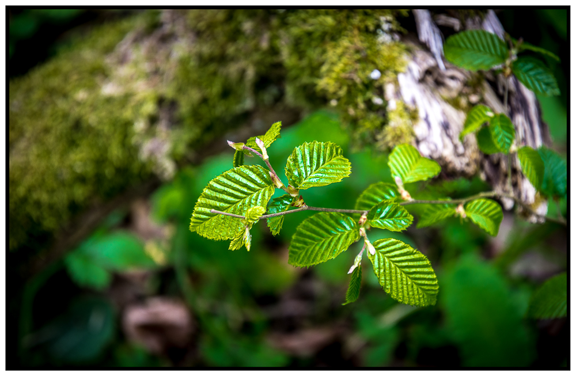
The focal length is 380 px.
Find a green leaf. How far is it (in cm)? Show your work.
Position in the image: (230, 201)
Endpoints: (196, 231), (266, 169)
Size in pixels = sqrt((266 - 196)^2 + (231 - 169)^2) = 94 px
True size: about 4.6 cm
Distance = focal length * true size / size in pixels = 380 * 4.6 / 94 = 18.6 cm
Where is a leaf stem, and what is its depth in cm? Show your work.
Position in the image: (409, 202)
Endpoints: (210, 211), (561, 219)
Size in pixels = sqrt((561 - 210)^2 + (219 - 211)^2) = 351 px
True size: about 22.8 cm
Distance = focal length * true size / size in pixels = 380 * 22.8 / 351 = 24.7 cm
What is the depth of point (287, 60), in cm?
34.5
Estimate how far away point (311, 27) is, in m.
0.333
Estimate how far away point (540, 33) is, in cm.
33.1
